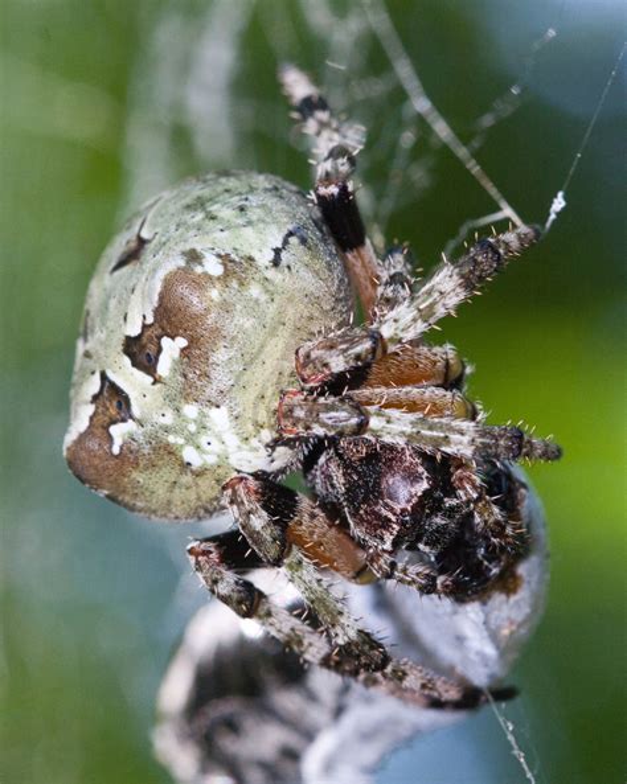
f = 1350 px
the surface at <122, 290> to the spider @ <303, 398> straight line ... 0.9 cm.
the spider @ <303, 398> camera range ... 4.6 cm.
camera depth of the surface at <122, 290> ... 5.1 cm.
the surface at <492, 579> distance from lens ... 4.8 cm.
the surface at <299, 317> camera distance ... 4.8 cm.
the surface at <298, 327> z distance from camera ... 4.8 cm.
